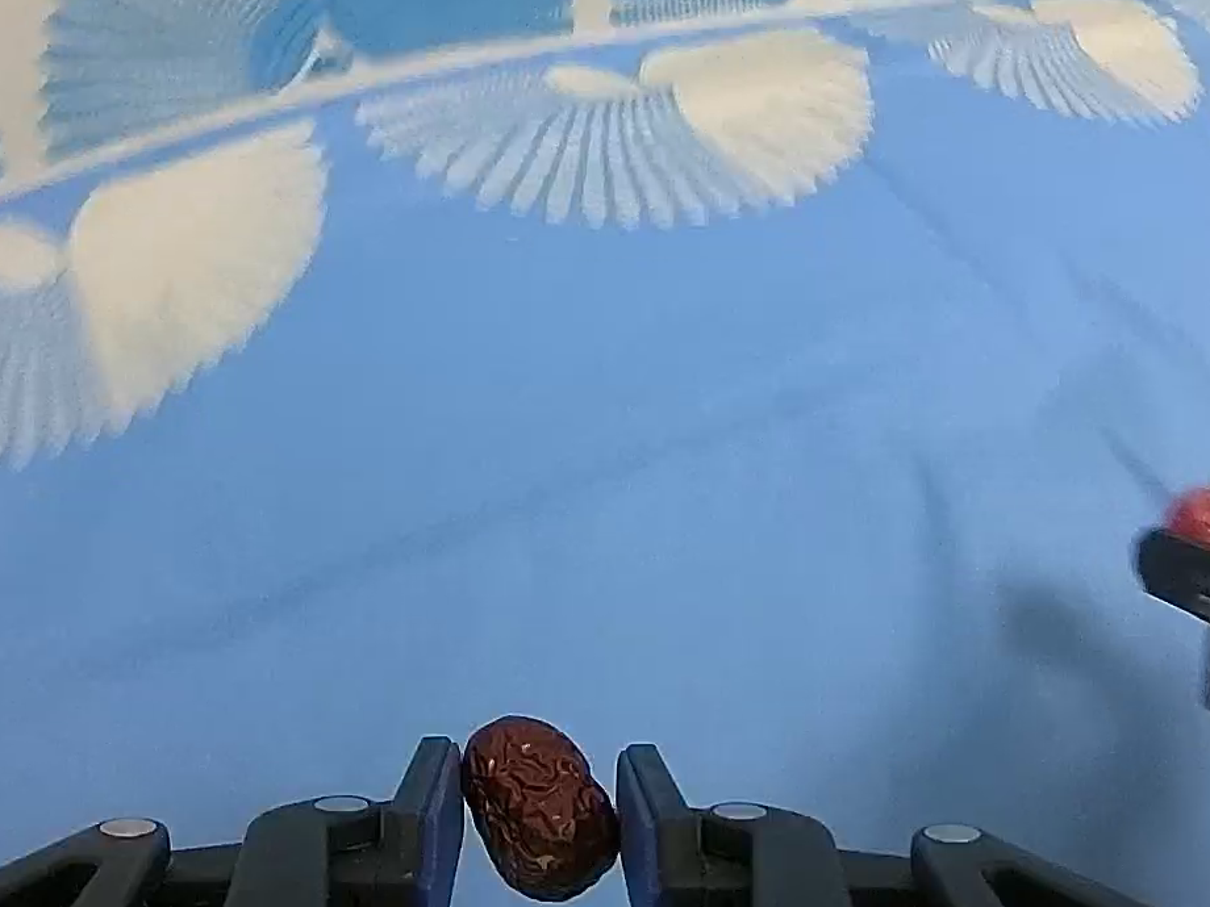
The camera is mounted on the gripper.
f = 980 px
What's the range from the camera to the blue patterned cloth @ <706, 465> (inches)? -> 13.4 in.
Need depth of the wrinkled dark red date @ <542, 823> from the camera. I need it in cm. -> 13.1 cm.
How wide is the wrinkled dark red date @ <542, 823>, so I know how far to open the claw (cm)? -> 1.8 cm.
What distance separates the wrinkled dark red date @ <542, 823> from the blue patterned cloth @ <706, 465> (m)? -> 0.226 m.
